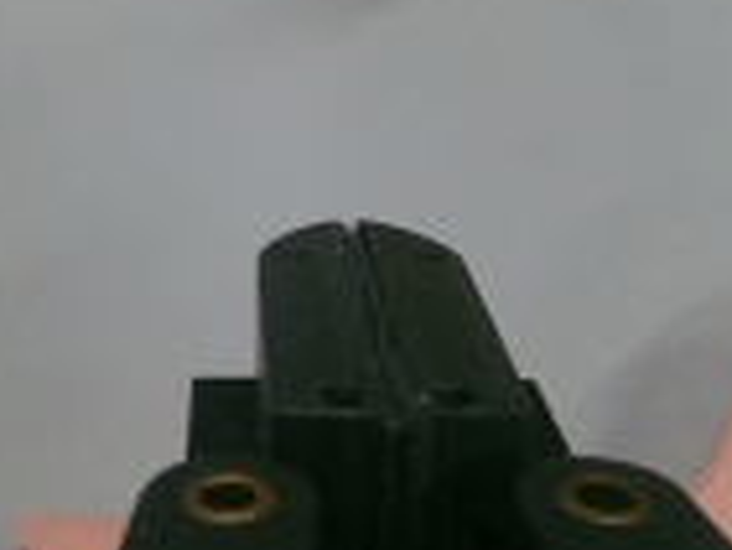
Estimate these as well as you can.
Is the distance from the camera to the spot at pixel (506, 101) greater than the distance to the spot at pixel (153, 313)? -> yes
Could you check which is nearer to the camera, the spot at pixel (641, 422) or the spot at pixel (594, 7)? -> spot at pixel (641, 422)
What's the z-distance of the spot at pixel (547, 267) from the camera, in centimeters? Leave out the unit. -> 23
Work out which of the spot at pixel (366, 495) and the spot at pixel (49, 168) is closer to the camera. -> spot at pixel (366, 495)
